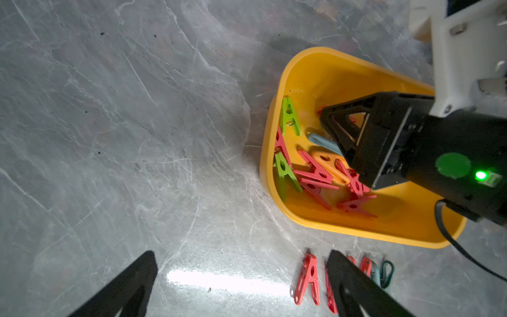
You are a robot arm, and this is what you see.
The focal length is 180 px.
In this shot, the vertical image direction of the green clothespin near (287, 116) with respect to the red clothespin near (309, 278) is up.
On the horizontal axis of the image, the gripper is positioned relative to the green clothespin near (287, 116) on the left.
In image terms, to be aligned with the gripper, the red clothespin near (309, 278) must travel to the left.
